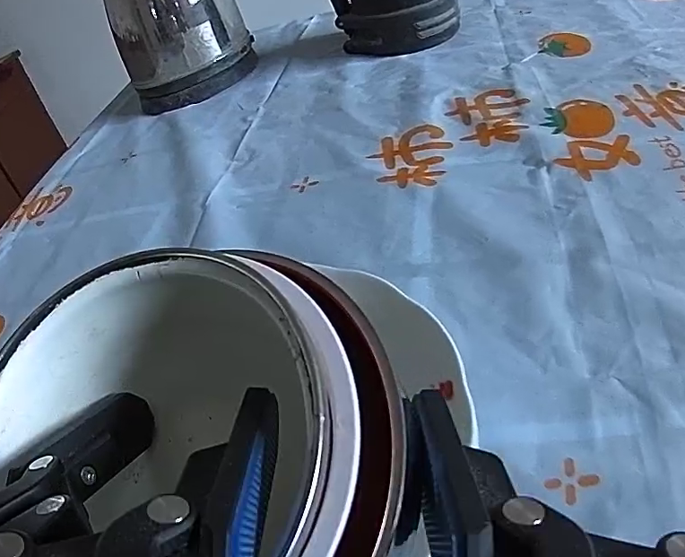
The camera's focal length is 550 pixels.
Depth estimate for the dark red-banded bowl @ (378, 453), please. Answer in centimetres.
9.8

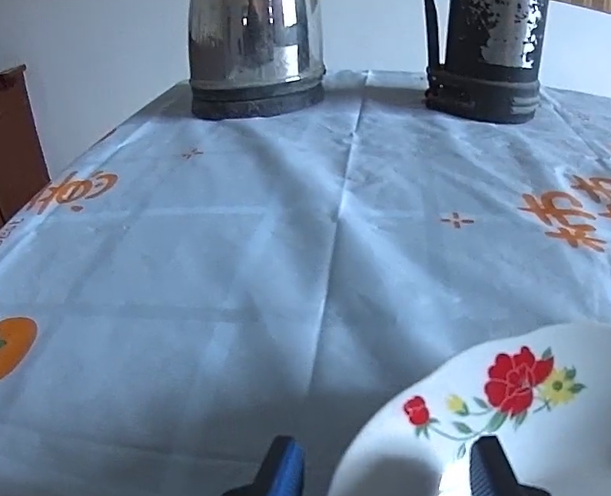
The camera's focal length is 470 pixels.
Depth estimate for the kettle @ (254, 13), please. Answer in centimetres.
45.7

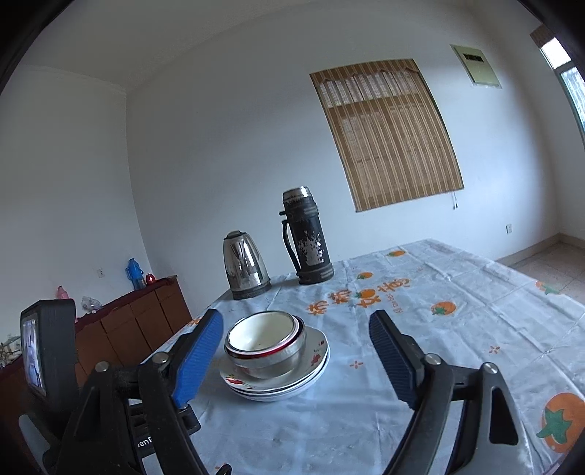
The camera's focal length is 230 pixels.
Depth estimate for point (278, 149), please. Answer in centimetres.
196.8

